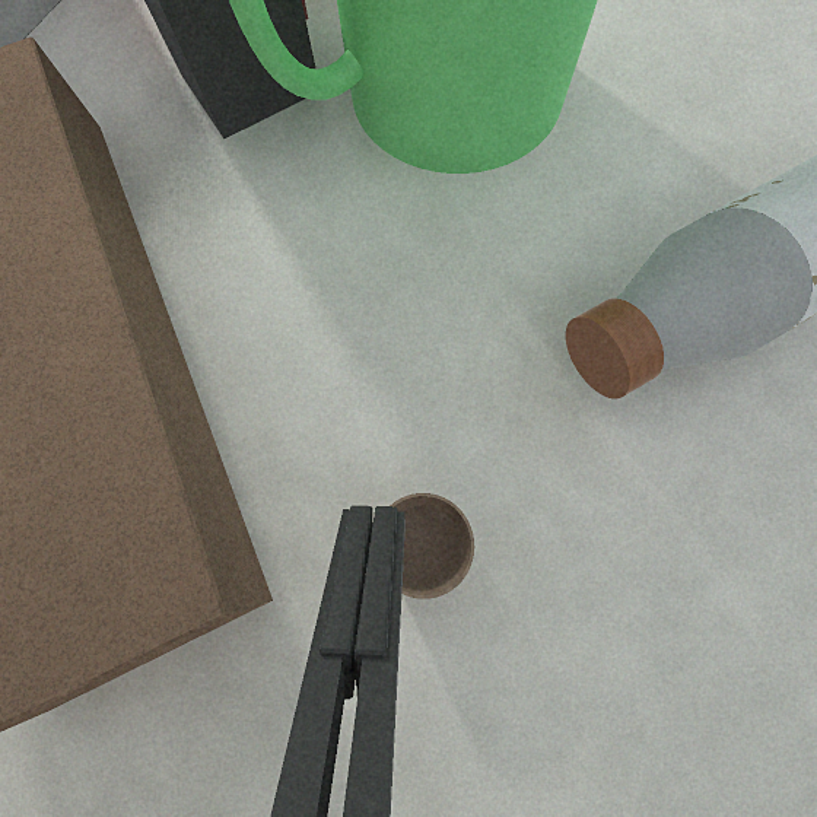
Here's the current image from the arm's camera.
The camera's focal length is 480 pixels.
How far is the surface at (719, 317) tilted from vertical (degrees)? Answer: Around 51°
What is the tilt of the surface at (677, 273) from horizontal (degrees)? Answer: Around 32°
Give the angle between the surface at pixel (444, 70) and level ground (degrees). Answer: Around 90°
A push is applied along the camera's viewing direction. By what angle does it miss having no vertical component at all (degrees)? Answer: Around 73°
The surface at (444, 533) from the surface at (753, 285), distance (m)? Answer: Around 0.119 metres
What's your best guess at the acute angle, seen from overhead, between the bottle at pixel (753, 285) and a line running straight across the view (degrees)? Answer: Around 30°
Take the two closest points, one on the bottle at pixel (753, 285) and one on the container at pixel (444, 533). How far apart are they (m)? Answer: Around 0.063 metres
